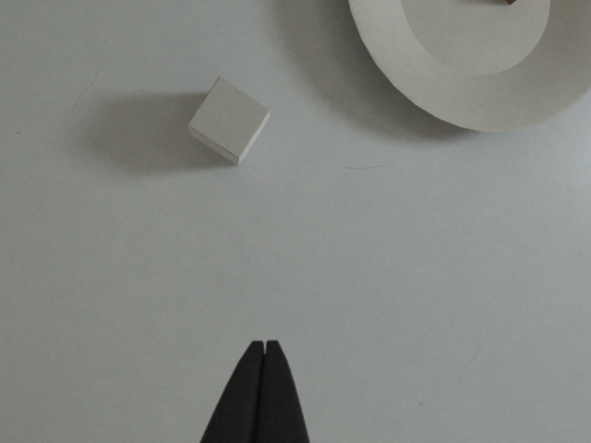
The lateral offset of point column 249, row 337 from the gripper fingertips is 1.9 centimeters to the left.
The in-plane displacement between the gripper axis and point column 566, row 10 amounts to 19.0 centimeters to the right and 8.7 centimeters up.
Measured from the fingertips, the block at column 228, row 120 is 13.5 centimeters away.
